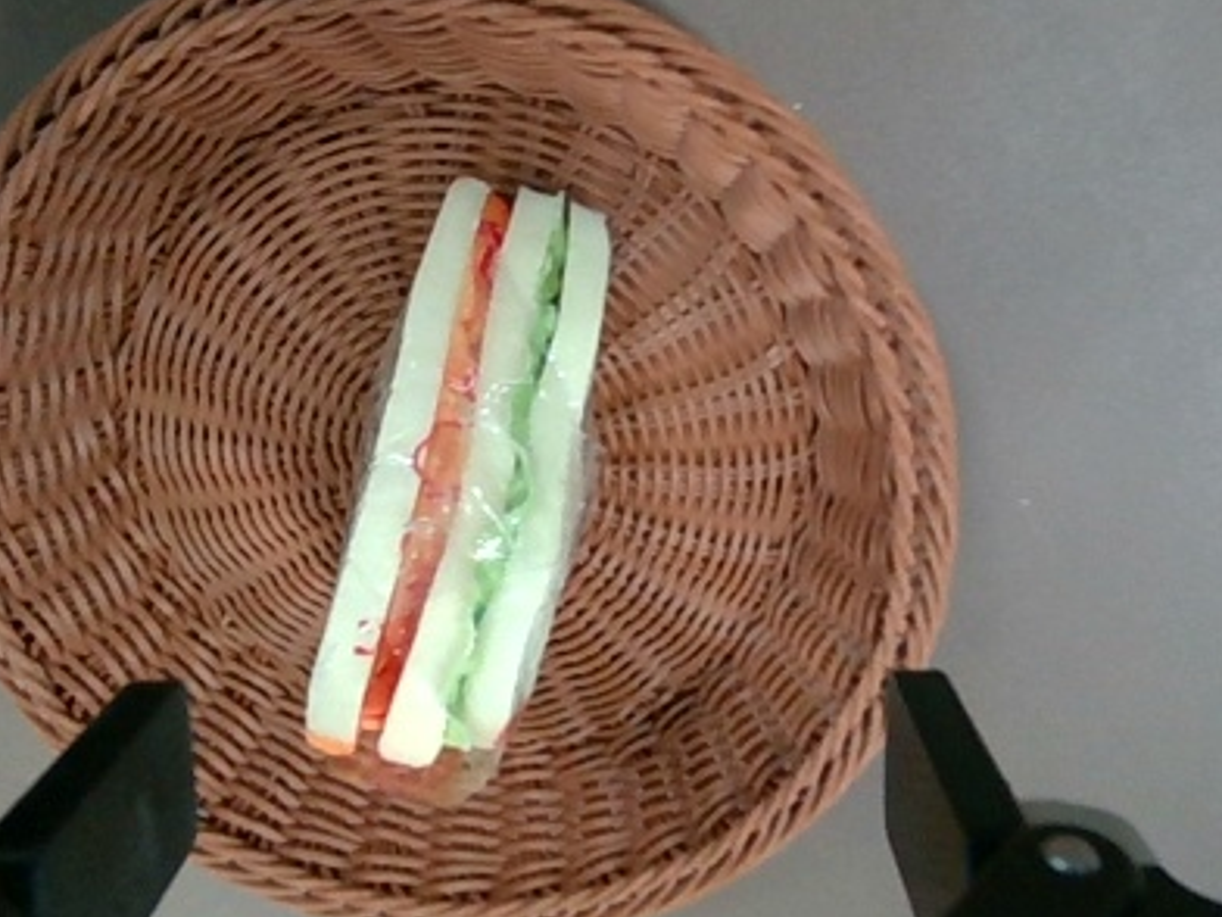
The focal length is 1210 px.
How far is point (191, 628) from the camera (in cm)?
39.5
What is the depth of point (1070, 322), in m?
0.360
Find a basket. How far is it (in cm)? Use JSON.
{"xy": [129, 378], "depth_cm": 37.6}
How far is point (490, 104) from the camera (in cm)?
34.5
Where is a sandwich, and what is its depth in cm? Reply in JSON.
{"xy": [462, 478], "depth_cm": 29.3}
